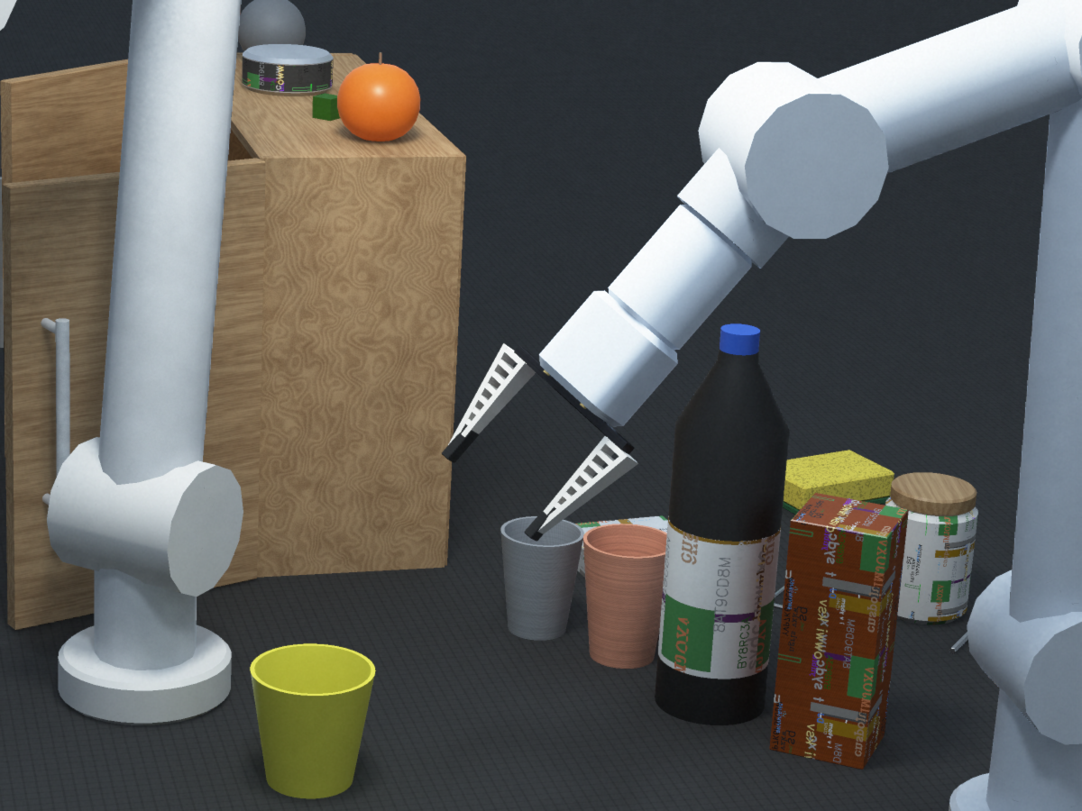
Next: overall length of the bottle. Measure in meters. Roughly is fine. around 0.3 m
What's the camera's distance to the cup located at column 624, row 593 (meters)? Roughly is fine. around 2.0 m
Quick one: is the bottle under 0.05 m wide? nope
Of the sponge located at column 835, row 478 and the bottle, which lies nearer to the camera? the bottle
